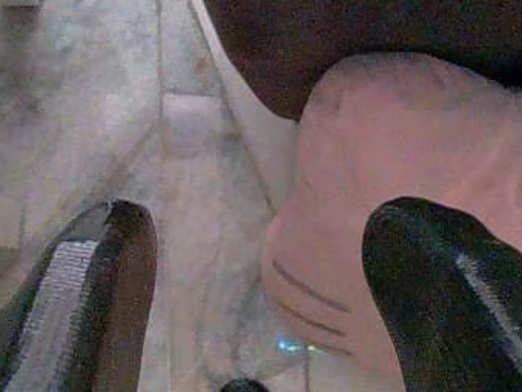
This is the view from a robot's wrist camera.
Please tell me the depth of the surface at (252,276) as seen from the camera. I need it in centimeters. roughly 67.4 centimeters
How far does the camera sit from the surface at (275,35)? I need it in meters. roughly 0.369 meters
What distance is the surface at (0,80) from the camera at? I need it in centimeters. roughly 71.2 centimeters
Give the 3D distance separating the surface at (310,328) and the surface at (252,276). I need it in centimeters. roughly 12.8 centimeters
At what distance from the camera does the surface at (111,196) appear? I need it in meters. roughly 0.689 meters
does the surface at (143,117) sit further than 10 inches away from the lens yes
